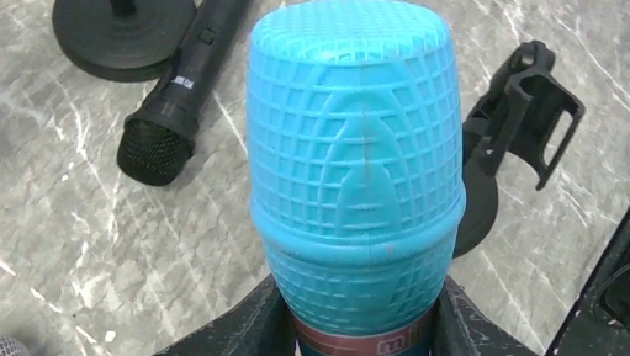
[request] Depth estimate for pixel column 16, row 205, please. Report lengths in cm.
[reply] That's 40.1 centimeters.
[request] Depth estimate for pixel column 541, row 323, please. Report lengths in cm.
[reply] That's 39.3 centimeters.
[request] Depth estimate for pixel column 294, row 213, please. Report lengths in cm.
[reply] That's 9.5 centimeters.
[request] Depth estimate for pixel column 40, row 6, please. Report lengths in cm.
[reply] That's 47.2 centimeters.
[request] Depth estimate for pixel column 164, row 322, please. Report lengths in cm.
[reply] That's 37.4 centimeters.
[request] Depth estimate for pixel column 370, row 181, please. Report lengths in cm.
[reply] That's 8.9 centimeters.
